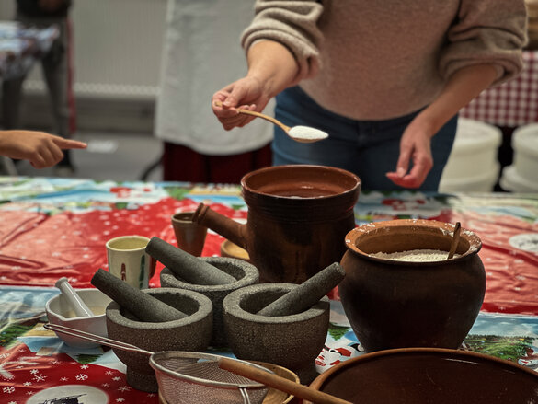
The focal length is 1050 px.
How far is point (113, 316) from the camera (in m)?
1.292
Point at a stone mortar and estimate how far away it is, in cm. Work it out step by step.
Pixel: (160, 332)
Endpoints: (118, 357), (211, 303)
Apparent size = sqrt((211 - 118)^2 + (357 - 303)^2) = 108 px
Physical size ≈ 13.1 cm
Depth = focal length * physical size / apparent size = 1050 * 13.1 / 108 = 127.4 cm
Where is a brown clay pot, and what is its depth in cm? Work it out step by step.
Pixel: (291, 220)
Endpoints: (194, 220), (356, 200)
Apparent size = sqrt((356 - 194)^2 + (220 - 200)^2) = 163 px
Physical size ≈ 22.6 cm
Depth = focal length * physical size / apparent size = 1050 * 22.6 / 163 = 145.6 cm
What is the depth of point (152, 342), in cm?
126.0
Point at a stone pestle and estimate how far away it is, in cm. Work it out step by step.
Pixel: (134, 299)
Endpoints: (93, 277), (184, 317)
Apparent size = sqrt((184 - 93)^2 + (317 - 277)^2) = 99 px
Physical size ≈ 12.4 cm
Depth = focal length * physical size / apparent size = 1050 * 12.4 / 99 = 131.5 cm
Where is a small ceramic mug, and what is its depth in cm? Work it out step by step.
Pixel: (131, 260)
Endpoints: (116, 237), (148, 286)
Apparent size = sqrt((148 - 116)^2 + (286 - 237)^2) = 59 px
Physical size ≈ 8.5 cm
Depth = focal length * physical size / apparent size = 1050 * 8.5 / 59 = 151.3 cm
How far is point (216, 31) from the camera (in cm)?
298.7
